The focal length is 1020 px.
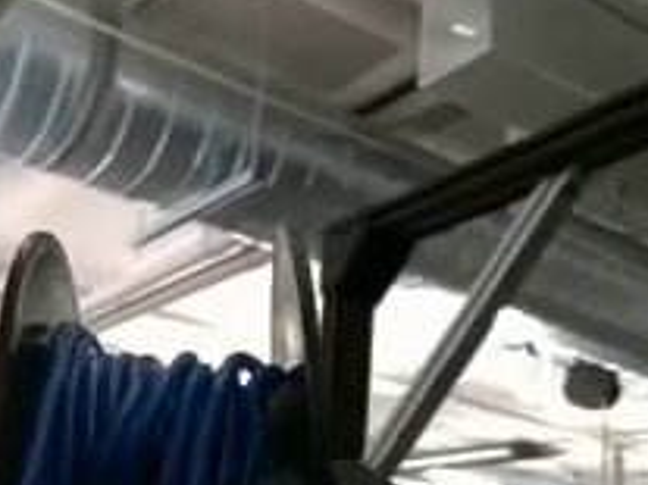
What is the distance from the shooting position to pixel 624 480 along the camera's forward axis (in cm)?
459.2

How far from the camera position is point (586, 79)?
7.036ft

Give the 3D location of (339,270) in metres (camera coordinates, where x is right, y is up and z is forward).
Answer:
(0.010, -0.023, 0.786)

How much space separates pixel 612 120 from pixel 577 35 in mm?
1464

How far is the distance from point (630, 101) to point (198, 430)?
21.09 inches

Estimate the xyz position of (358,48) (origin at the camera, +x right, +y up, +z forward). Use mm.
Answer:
(90, 552, 2999)

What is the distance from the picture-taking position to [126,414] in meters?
0.12

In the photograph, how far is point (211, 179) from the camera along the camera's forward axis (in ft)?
9.63

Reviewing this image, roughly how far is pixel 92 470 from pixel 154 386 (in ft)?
0.04

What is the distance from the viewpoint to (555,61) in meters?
2.09

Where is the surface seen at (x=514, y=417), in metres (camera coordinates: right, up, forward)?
(0.881, -0.826, 4.791)

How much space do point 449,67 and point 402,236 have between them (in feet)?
4.68

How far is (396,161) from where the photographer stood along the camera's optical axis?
10.739 ft

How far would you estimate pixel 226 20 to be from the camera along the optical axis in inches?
114.42

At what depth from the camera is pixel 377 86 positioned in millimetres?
3125

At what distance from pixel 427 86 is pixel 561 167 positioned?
1.57 m

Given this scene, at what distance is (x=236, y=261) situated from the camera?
11.963 feet
